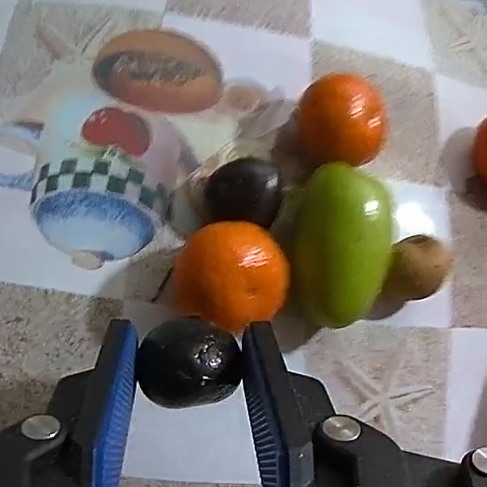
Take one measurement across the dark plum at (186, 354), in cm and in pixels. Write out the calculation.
Real span ~ 2.2 cm
Opposite edges: (181, 319), (194, 406)
Span in the image = sqrt((194 - 181)**2 + (406 - 319)**2) = 88 px
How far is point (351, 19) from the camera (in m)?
0.222
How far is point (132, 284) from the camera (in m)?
0.173
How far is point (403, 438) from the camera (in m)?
0.166
